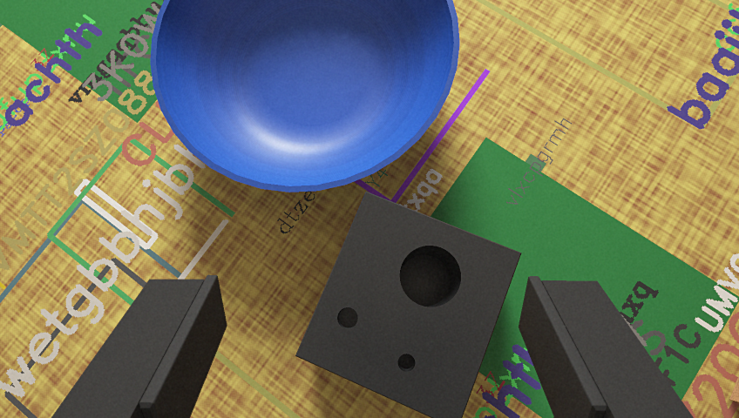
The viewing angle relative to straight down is 12°.
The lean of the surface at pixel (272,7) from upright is 61°.
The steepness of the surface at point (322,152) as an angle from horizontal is 32°.
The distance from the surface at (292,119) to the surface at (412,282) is 115 mm.
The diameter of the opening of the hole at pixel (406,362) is 7 mm.
